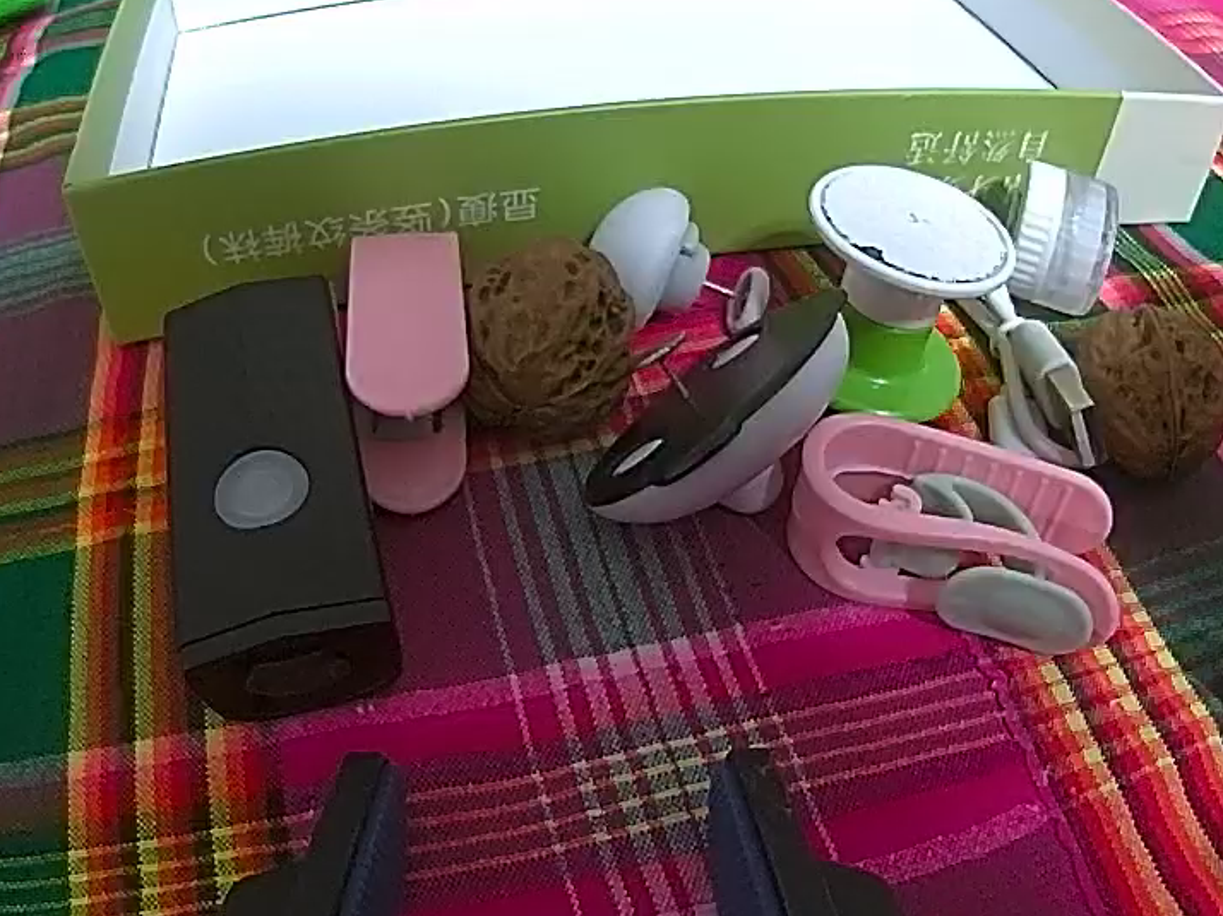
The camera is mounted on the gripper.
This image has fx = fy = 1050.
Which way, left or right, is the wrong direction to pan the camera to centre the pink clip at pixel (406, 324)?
right
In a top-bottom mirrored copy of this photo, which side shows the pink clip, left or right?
left
